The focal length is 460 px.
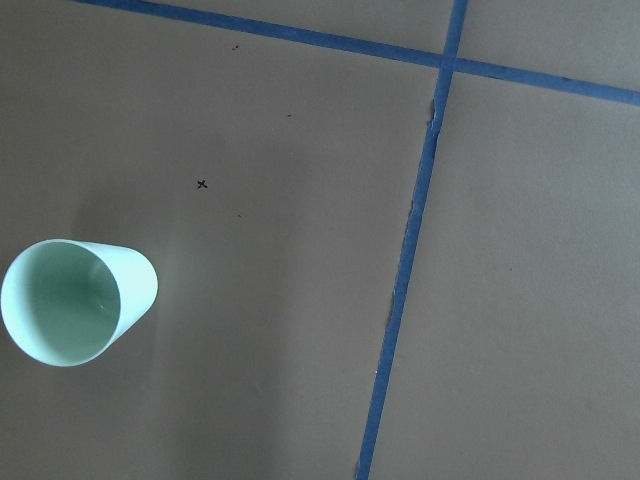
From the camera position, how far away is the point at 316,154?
35.0 centimetres

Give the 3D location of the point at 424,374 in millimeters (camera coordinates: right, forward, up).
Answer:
(80, 356, -105)

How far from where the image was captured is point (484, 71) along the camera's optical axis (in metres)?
0.344

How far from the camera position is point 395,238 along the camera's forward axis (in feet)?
1.154

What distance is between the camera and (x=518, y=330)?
1.157ft

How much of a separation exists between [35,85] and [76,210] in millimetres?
101

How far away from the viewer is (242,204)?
0.354 metres

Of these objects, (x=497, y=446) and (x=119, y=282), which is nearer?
(x=119, y=282)

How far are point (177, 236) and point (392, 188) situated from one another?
6.65 inches

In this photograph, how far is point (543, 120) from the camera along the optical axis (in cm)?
34.5

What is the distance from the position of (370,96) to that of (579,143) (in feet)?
0.525

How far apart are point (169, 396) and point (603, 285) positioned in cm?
34.4

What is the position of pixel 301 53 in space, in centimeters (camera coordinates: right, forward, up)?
(-1.5, 34.7, 13.9)

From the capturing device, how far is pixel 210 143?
35.2 centimetres

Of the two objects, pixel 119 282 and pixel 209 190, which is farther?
pixel 209 190

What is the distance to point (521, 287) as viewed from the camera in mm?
351

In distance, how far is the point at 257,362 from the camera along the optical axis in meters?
0.359

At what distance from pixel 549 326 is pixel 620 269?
0.223 feet

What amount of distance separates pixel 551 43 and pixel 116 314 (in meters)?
0.385

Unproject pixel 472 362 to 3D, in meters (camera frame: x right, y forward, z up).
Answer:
(0.116, 0.355, -0.095)
